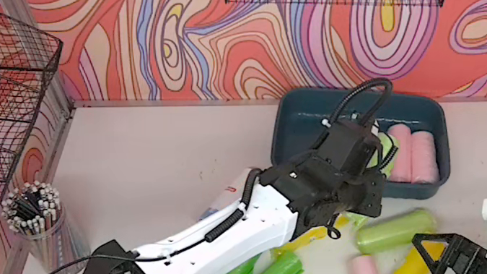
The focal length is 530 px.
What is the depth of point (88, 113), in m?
1.231
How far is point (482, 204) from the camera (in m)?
0.752
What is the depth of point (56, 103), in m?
1.213
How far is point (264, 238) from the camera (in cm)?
57.3
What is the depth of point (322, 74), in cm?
121.2
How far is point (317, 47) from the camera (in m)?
1.156
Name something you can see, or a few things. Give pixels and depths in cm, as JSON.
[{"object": "pink roll", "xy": [423, 165], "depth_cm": 106.6}, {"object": "clear cup of pencils", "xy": [34, 208], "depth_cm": 86.9}]
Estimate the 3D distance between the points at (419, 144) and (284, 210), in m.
0.592
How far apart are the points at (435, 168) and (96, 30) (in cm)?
75.5
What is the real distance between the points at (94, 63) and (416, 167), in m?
0.732
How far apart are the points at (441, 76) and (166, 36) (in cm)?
62.3
